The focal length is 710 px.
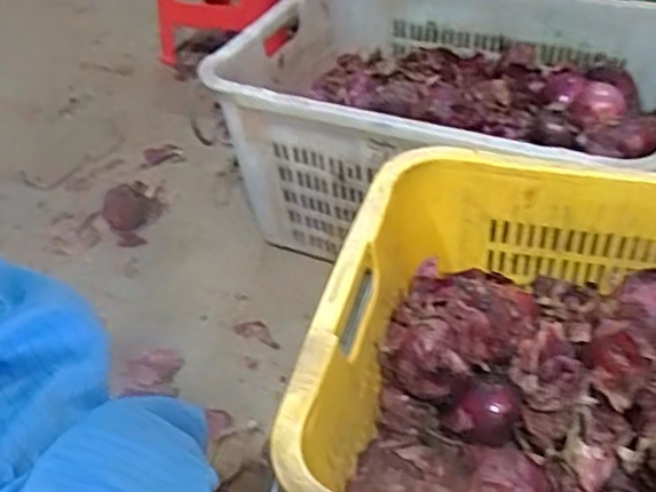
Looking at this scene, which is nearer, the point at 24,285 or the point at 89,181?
the point at 24,285

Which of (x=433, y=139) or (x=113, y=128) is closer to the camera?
(x=433, y=139)

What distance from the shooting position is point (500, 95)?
3.383 ft

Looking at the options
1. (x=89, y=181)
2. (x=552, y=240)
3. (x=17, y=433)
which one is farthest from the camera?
(x=89, y=181)

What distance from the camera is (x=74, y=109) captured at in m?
1.509

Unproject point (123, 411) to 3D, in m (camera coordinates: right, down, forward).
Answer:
(-0.075, 0.061, 0.263)

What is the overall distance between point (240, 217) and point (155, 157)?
244 millimetres

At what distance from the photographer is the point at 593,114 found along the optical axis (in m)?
0.900

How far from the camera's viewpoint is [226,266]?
1099 mm

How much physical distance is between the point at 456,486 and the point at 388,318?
202 millimetres

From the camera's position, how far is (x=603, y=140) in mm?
918

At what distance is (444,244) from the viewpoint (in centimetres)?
80.9

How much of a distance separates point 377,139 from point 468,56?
37.6 cm

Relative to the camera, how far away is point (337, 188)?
937 millimetres

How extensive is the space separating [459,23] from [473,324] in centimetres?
60.0

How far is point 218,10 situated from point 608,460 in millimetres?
1246

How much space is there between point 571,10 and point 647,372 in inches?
23.68

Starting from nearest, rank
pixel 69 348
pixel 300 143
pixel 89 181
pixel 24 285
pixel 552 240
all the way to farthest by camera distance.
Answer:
pixel 69 348
pixel 24 285
pixel 552 240
pixel 300 143
pixel 89 181

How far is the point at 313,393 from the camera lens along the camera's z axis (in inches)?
20.86

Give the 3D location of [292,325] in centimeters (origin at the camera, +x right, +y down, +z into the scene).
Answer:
(-4.8, 11.0, 97.3)

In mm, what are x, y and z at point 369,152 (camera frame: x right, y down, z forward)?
(51, -112, 867)

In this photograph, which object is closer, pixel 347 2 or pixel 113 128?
pixel 347 2

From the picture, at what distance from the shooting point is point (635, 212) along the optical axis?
0.704 metres
